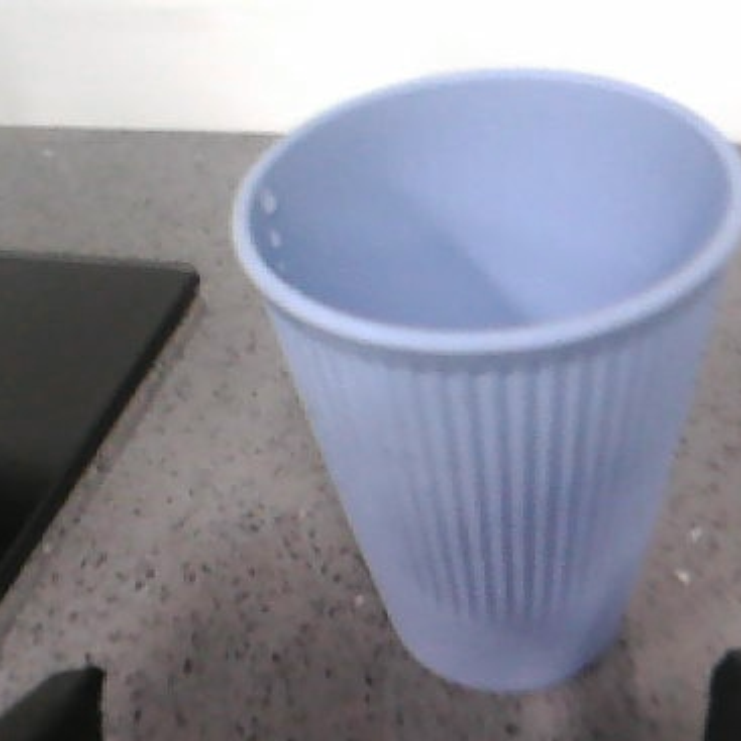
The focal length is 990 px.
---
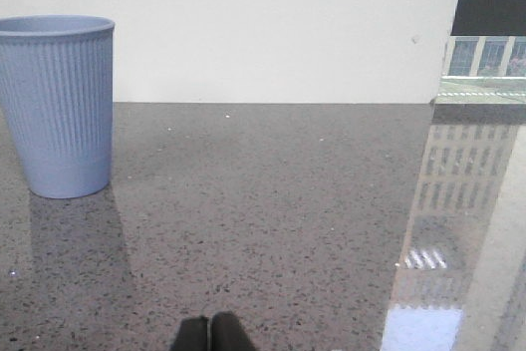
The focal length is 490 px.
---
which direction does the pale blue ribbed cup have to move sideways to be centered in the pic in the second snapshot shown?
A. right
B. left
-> A. right
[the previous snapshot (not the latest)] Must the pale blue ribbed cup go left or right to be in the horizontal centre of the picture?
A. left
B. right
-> A. left
